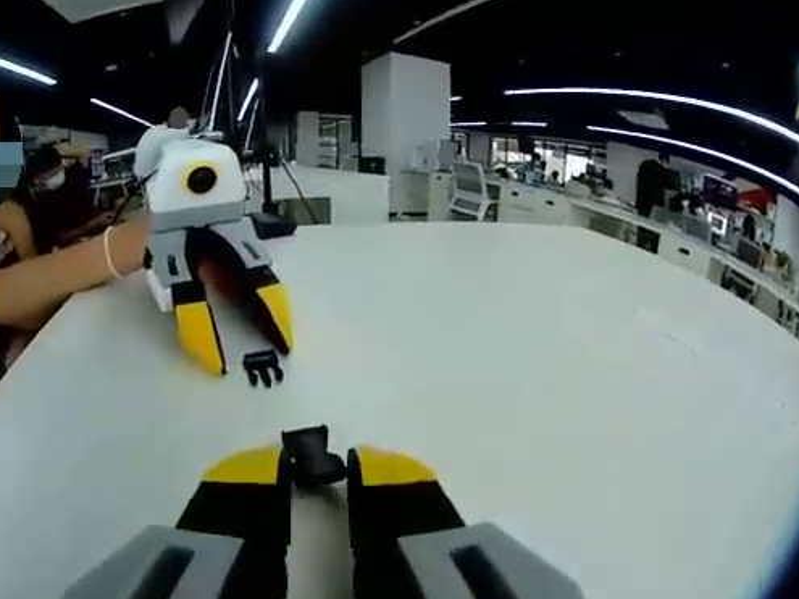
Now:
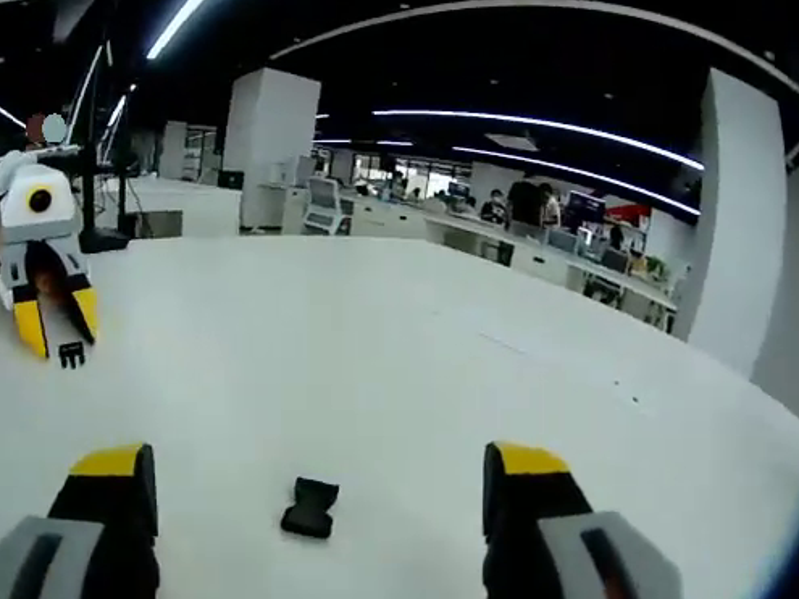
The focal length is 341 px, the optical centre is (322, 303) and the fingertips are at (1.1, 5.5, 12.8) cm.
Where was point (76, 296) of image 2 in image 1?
[262, 294]
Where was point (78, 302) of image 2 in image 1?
[265, 303]
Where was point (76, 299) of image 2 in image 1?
[263, 298]
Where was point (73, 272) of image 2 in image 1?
[252, 263]
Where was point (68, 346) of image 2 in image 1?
[255, 356]
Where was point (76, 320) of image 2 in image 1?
[262, 324]
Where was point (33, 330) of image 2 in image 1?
[203, 338]
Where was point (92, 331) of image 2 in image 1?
[287, 338]
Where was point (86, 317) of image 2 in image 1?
[277, 321]
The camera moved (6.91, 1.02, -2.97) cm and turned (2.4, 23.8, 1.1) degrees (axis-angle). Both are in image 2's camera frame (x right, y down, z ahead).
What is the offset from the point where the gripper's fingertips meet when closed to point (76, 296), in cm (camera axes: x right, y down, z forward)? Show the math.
Match in image 1: (262, 294)
Lens distortion: too large to triangulate
Estimated depth ≈ 22.3 cm
Right of the camera ≈ -19.8 cm
Down from the camera ≈ -0.6 cm
Offset = (right, down, depth) - fingertips = (-19.8, -0.6, 22.3) - (1.1, 5.5, 12.8) = (-20.9, -6.1, 9.5) cm
Between the fingers? no
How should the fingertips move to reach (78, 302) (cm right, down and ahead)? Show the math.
Match in image 1: (265, 303)
Lens distortion: too large to triangulate
Estimated depth ≈ 22.1 cm
Right of the camera ≈ -19.5 cm
Down from the camera ≈ -0.1 cm
Offset = (right, down, depth) - fingertips = (-19.5, -0.1, 22.1) - (1.1, 5.5, 12.8) = (-20.6, -5.6, 9.3) cm
Between the fingers? no
